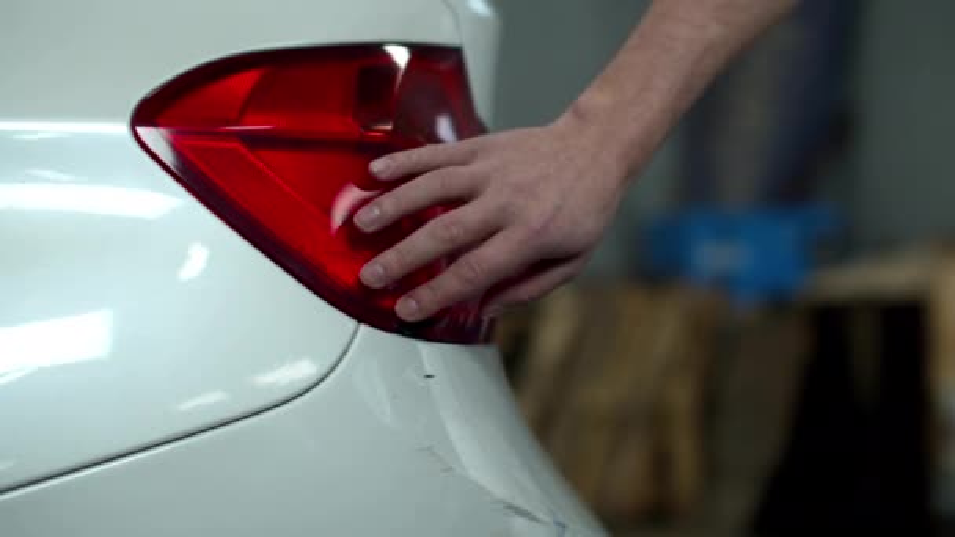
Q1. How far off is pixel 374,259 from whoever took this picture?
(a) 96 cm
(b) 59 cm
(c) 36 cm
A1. a

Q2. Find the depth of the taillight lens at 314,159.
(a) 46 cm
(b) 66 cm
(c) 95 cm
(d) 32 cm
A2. c

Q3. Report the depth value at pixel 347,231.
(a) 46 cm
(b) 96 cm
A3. b

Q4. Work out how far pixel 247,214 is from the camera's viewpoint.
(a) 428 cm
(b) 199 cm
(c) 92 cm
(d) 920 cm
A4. c

